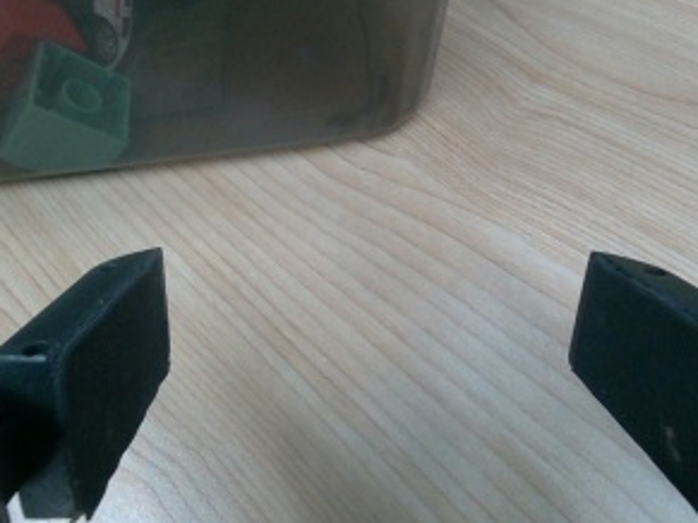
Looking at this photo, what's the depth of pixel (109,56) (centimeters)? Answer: Approx. 13.7 cm
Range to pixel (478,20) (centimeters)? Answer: Approx. 21.9 cm
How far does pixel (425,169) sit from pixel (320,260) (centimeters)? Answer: Approx. 5.0 cm
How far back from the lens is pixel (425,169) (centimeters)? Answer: Approx. 17.5 cm
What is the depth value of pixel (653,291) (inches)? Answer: Approx. 3.1 in
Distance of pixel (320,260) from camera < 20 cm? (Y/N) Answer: Y
